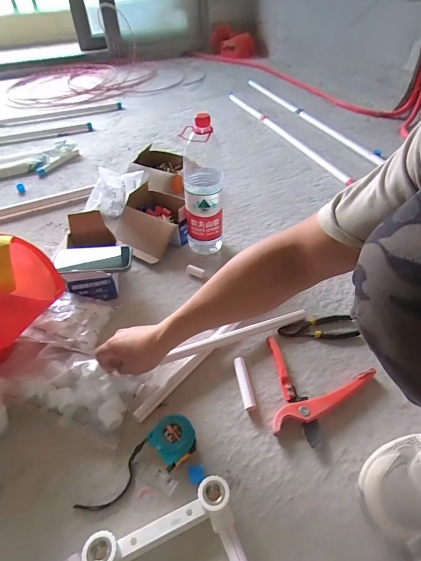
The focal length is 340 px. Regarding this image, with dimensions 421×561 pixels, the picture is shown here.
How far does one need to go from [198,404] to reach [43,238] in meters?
0.647

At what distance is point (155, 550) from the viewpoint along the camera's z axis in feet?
1.454

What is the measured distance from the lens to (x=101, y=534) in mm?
424

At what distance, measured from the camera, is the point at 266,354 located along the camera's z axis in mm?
659

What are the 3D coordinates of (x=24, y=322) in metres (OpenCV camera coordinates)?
(-0.314, 0.071, 0.583)

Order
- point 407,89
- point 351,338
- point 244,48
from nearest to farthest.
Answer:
point 351,338
point 407,89
point 244,48

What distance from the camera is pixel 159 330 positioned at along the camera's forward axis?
511 mm

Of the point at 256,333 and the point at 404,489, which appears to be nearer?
the point at 404,489

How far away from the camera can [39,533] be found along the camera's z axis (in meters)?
0.466

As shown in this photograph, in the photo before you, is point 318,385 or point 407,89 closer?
point 318,385

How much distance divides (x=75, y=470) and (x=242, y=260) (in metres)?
0.399

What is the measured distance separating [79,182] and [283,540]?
111.7cm

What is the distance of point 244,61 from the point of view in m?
2.093

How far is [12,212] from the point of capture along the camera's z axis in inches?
39.68

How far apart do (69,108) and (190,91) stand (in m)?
0.620

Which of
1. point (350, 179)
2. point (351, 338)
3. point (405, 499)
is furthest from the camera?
point (350, 179)

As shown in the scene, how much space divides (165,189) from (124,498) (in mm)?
804

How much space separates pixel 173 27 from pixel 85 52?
1.887ft

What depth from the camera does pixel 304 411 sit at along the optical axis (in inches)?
21.73

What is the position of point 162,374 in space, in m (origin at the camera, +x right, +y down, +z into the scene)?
(-0.089, 0.174, 0.634)

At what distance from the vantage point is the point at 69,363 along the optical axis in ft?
2.041

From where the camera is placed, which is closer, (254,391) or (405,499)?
(405,499)

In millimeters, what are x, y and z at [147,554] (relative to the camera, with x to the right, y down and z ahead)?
(-80, 350, 440)
